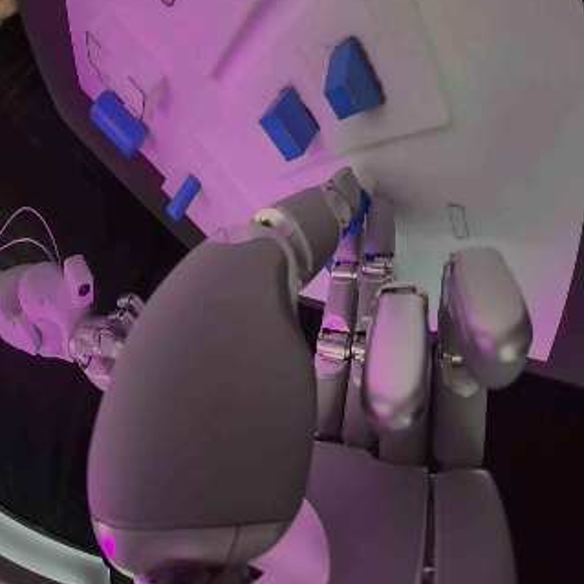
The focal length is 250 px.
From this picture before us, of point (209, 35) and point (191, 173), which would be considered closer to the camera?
point (209, 35)

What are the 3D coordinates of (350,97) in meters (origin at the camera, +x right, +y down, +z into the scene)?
(0.019, -0.050, 0.070)

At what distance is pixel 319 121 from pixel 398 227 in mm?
68

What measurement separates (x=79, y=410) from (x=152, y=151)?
109.4 centimetres

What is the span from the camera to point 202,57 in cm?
10.6

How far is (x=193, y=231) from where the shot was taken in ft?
1.635

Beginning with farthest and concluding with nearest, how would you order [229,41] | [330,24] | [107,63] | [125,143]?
[125,143] > [107,63] > [229,41] > [330,24]

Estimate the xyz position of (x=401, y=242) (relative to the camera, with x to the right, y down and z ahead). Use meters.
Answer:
(0.068, -0.025, 0.143)

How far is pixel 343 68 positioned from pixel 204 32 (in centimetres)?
7.8

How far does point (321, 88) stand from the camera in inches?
3.56

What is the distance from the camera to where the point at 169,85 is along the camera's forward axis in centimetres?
14.7

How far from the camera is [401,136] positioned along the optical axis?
0.303 feet

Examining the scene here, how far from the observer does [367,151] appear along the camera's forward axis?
0.110m

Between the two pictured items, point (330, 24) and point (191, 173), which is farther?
point (191, 173)

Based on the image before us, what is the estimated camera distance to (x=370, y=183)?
0.397 ft

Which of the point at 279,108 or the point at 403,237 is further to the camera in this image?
the point at 403,237

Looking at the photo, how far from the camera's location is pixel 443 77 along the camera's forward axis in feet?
0.212

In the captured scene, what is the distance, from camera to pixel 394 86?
7.5 centimetres

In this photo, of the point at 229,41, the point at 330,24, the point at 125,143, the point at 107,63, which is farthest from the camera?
the point at 125,143

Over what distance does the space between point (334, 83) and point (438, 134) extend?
4.7 centimetres

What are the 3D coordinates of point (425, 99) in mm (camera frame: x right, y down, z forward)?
(48, -56, 72)

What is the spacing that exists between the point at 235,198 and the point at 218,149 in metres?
0.046

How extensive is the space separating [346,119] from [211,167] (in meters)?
0.143
